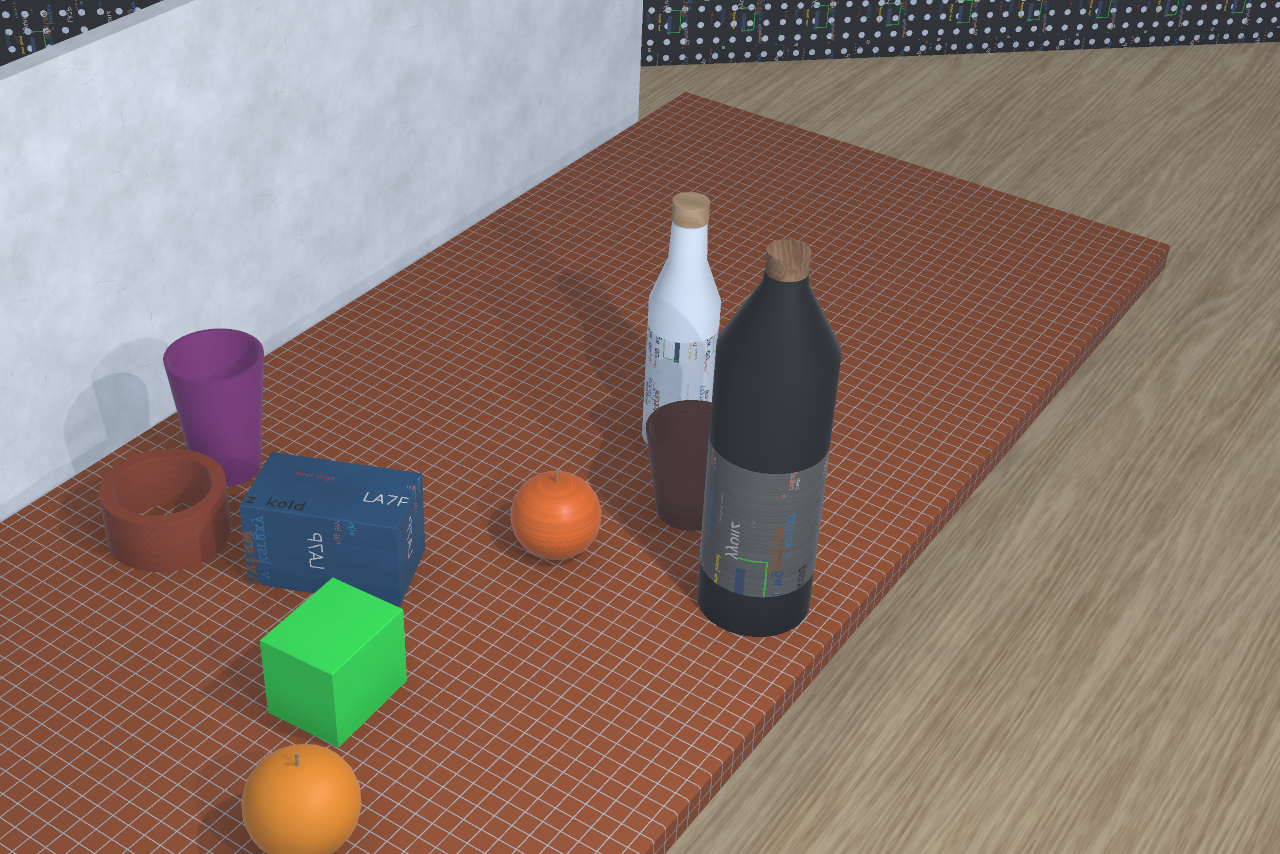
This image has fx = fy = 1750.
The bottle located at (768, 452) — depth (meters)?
Roughly 1.22 m.
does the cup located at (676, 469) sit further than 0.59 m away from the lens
Yep.
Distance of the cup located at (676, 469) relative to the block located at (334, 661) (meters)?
roughly 0.33 m
